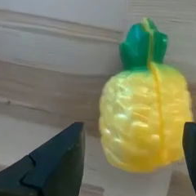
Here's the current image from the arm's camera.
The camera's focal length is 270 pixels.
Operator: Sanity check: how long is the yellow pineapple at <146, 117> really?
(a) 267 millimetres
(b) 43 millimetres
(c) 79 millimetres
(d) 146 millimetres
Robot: c
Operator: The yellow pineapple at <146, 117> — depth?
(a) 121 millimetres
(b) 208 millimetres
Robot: a
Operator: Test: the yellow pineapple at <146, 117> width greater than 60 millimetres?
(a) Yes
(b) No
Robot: b
